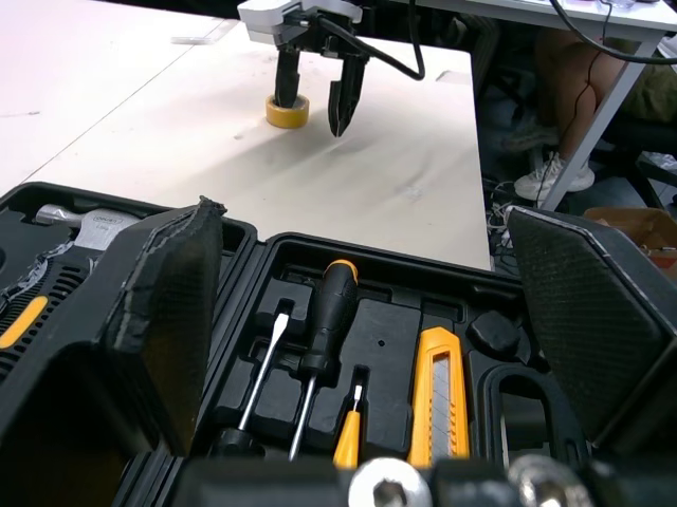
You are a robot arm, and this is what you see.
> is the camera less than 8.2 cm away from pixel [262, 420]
no
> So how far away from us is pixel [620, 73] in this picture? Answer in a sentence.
The camera is separated from pixel [620, 73] by 102.1 cm.
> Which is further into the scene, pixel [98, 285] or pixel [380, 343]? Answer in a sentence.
Between pixel [98, 285] and pixel [380, 343], the object deeper in the scene is pixel [380, 343].
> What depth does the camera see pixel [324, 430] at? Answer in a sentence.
From the viewpoint of this photo, pixel [324, 430] is 19.9 cm away.
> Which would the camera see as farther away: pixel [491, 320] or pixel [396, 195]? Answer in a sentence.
As for pixel [491, 320] and pixel [396, 195], the farther away is pixel [396, 195].
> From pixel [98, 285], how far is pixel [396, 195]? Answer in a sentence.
As the crow flies, pixel [98, 285] to pixel [396, 195] is 34.5 cm.
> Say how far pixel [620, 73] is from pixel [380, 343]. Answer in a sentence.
Between pixel [620, 73] and pixel [380, 343], the distance is 114.9 cm.
